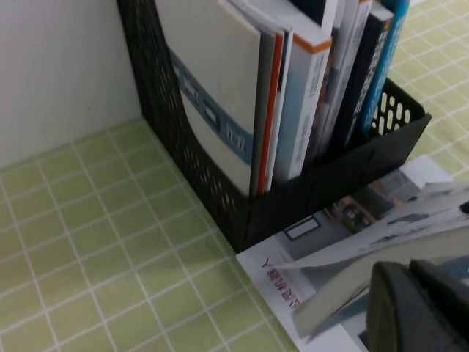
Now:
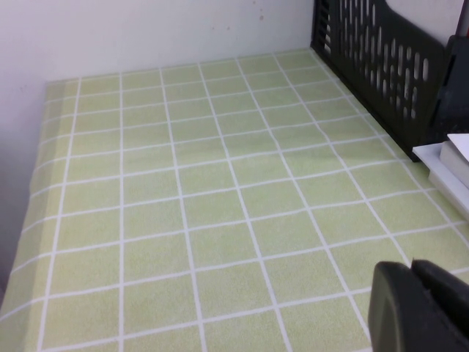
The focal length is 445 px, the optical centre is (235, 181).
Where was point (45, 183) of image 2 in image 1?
out of view
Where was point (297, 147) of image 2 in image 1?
[148, 259]
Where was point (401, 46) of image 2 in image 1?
[213, 176]
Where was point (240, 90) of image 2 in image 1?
[86, 191]
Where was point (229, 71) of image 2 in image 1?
[69, 164]
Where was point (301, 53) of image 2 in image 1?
[134, 126]
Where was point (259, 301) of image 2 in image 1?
out of view
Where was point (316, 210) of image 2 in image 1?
[171, 331]
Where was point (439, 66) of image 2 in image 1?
[241, 210]
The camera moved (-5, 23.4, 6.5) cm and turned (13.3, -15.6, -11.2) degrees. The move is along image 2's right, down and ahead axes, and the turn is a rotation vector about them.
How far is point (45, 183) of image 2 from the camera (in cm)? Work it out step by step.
In image 1: out of view, so can't triangulate
Estimated depth ≈ 40.2 cm
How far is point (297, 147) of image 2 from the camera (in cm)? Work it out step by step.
In image 1: (148, 259)
Lens distortion: small
With the camera's turn undone = (148, 259) rotated by (-13.3, 15.6, 11.2) degrees = (244, 361)
Shift in y = 361 - 147 = 214 px
Pixels from centre = 361 - 181 = 180 px
Depth = (focal length × move down - pixels from centre × move ahead) / shift = (445 × 23.4 - 180 × 6.5) / 214 = (10413 - 1170) / 214 = 9243 / 214 = 43.2 cm
